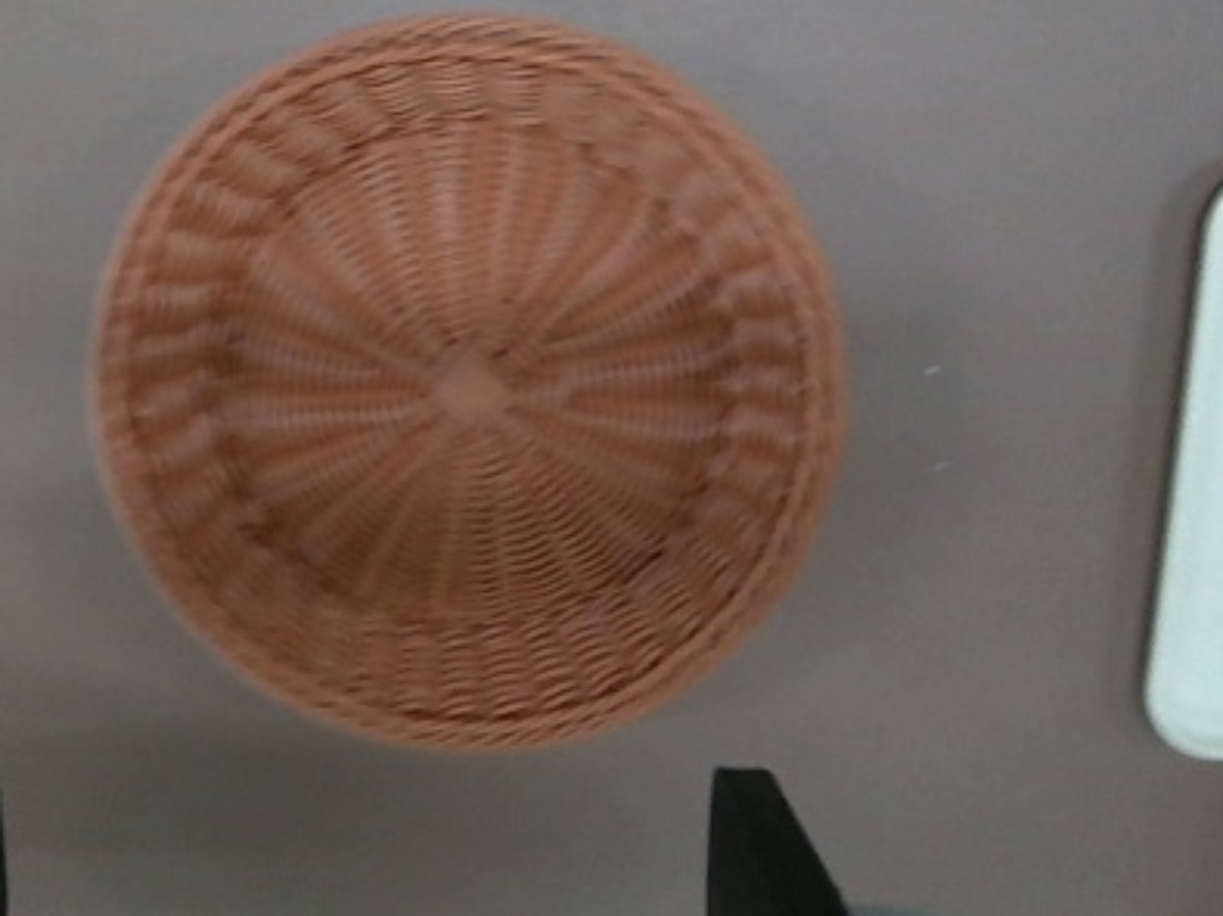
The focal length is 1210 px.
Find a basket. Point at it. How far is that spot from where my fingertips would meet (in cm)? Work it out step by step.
Where the fingertips would meet: pixel (366, 787), depth ≈ 16.3 cm
Basket: pixel (470, 392), depth ≈ 51.1 cm
Ahead = object depth - fingertip depth = 51.1 - 16.3 = 34.8 cm
Right of the fingertips ≈ 1.8 cm
Down from the fingertips ≈ -5.6 cm
Distance = √(ahead² + right² + down²) = √(34.8² + 1.8² + (-5.6)²) = 35.3 cm
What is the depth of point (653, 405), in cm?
50.6
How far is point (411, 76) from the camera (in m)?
0.456
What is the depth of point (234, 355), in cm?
51.4
